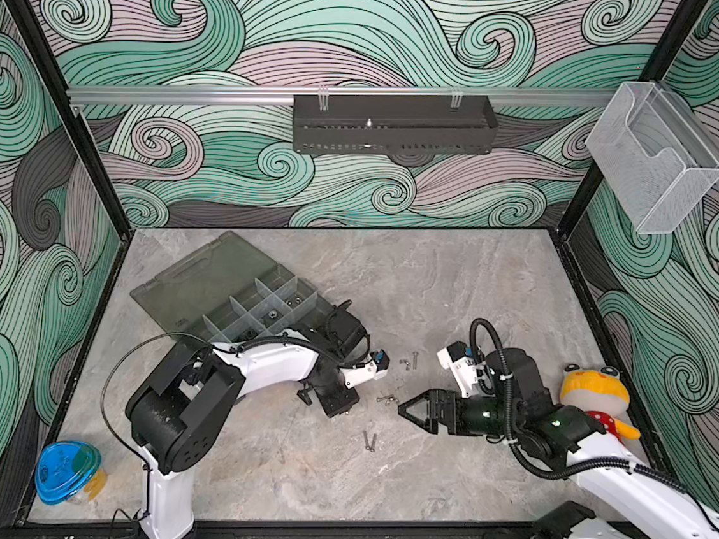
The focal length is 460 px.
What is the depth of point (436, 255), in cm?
118.7
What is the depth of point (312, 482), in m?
0.83
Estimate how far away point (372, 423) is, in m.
0.90
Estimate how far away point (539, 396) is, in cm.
63.8
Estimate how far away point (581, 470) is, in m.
0.54
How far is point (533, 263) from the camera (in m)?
1.17
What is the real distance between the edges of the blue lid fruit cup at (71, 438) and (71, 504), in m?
0.10
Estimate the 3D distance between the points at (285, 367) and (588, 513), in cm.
47.7
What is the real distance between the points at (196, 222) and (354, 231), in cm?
43.3
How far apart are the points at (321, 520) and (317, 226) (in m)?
0.72
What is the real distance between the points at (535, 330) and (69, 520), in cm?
98.5
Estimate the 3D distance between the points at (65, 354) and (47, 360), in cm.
6.0
